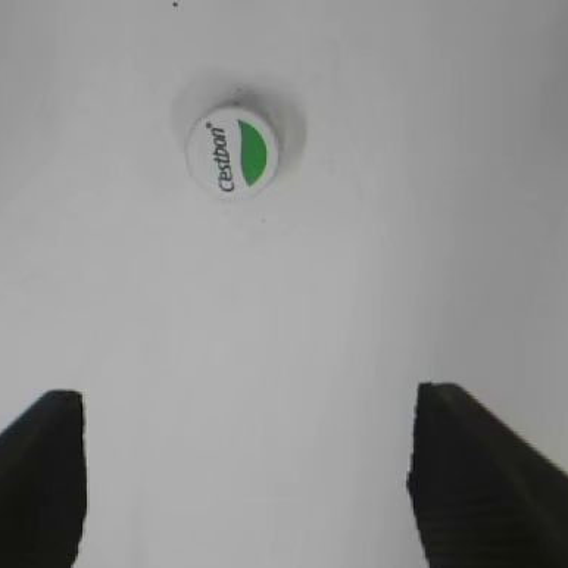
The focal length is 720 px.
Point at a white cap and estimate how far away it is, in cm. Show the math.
Location: (233, 159)
Edge pixels: (233, 106), (233, 199)
Size in pixels = 199 - 106 = 93 px
Actual size: about 2.9 cm
Distance = focal length * actual size / size in pixels = 720 * 2.9 / 93 = 22.5 cm
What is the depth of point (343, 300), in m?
0.253
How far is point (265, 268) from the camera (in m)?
0.252
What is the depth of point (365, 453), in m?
0.273
